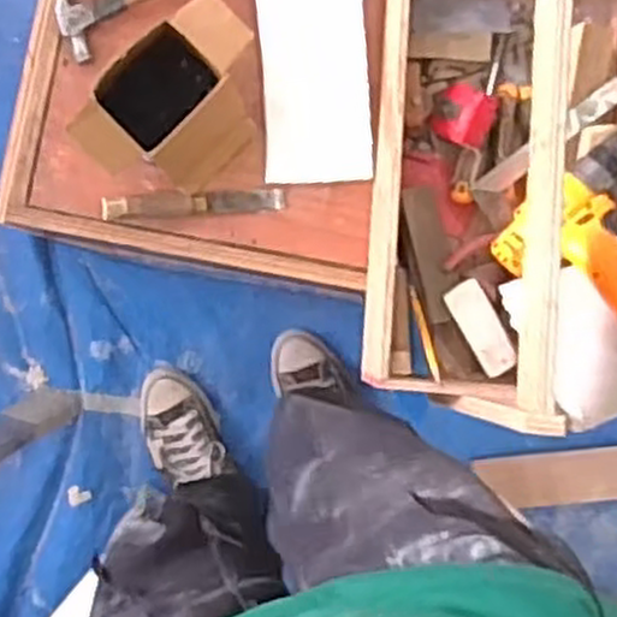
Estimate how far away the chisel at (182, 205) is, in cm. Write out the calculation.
Edge pixels: (101, 207), (285, 198)
Physical size: about 21.0 cm
Apparent size = sqrt((285 - 101)^2 + (207 - 198)^2) = 184 px
Focal length: about 900 px
Depth = focal length * physical size / apparent size = 900 * 21.0 / 184 = 102.7 cm
